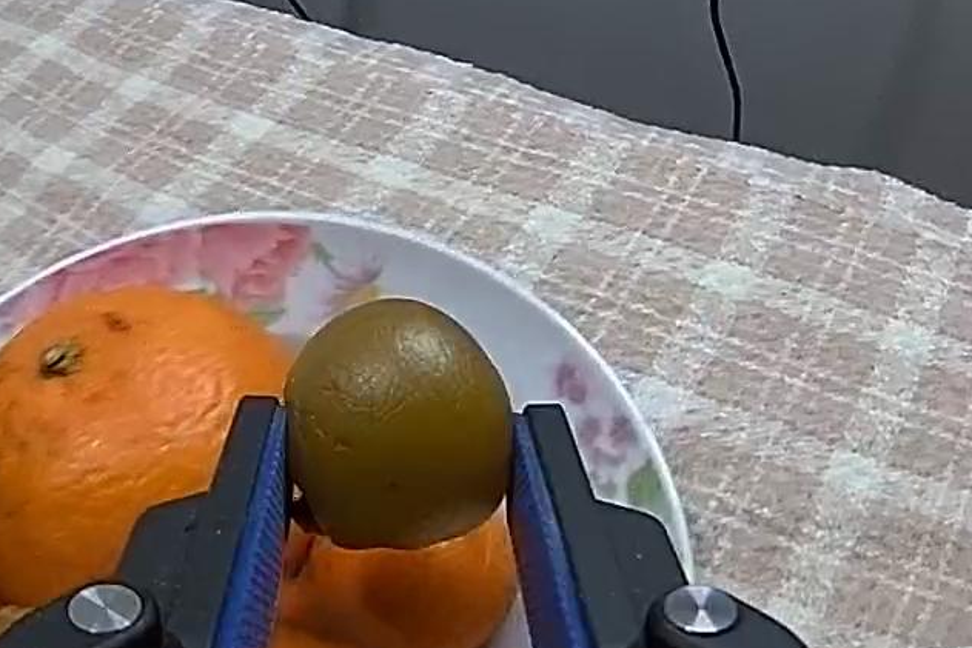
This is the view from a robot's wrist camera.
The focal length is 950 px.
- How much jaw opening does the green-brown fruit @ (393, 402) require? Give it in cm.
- 2.8 cm
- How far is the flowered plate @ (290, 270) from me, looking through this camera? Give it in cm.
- 21.1 cm
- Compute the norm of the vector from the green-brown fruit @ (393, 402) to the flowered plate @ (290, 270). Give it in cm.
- 10.2 cm
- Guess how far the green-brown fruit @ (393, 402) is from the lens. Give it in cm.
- 11.1 cm
